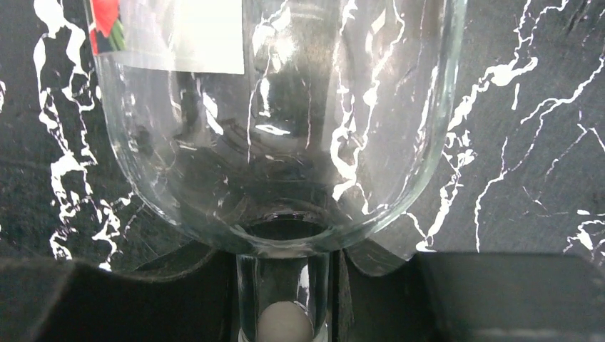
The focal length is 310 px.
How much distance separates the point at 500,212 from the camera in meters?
0.156

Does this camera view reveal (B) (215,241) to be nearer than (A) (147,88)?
Yes

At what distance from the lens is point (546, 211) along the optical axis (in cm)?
15.6

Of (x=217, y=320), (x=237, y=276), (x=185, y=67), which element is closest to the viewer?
(x=217, y=320)

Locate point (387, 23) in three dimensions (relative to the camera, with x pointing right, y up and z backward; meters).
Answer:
(0.034, 0.062, -0.126)

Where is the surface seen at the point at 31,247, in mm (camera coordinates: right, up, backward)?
(-139, -38, -156)

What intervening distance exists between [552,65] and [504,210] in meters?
0.070

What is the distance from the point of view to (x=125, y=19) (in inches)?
4.83

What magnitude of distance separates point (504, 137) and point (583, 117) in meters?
0.037

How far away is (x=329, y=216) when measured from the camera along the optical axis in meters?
0.123

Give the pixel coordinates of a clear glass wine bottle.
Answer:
(278, 106)

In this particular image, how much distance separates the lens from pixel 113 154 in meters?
0.143

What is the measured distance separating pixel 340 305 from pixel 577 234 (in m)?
0.155

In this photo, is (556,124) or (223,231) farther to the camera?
(556,124)

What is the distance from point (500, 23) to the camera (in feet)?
0.428

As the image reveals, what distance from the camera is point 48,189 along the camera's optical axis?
148 millimetres

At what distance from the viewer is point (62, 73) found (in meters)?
0.133

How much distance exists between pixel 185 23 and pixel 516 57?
0.142 m
